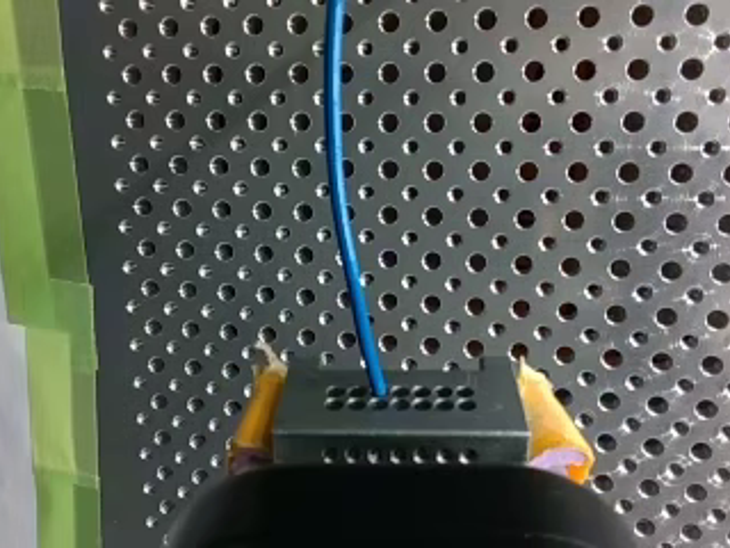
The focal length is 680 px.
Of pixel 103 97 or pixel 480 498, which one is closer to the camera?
pixel 480 498

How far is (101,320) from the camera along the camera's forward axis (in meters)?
0.355

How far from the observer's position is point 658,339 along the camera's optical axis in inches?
11.46

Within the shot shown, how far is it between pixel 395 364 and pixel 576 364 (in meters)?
0.082

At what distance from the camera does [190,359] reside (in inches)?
13.68

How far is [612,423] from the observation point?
0.997 feet

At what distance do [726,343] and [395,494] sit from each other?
257mm

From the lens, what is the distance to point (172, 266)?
34.3 cm

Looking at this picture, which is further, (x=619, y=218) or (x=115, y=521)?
(x=115, y=521)

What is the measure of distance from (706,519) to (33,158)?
1.177 feet

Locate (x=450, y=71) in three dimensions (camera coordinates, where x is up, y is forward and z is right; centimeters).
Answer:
(8.4, 28.9, 3.6)

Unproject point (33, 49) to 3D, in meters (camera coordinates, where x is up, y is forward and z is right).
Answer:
(0.105, 0.331, -0.155)

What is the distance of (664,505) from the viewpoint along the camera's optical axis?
30.6 centimetres

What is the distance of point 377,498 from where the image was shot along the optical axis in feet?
0.244

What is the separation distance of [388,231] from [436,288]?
0.111ft

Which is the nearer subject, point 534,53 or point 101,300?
point 534,53

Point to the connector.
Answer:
[400, 423]

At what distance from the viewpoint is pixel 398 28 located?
29.0 cm
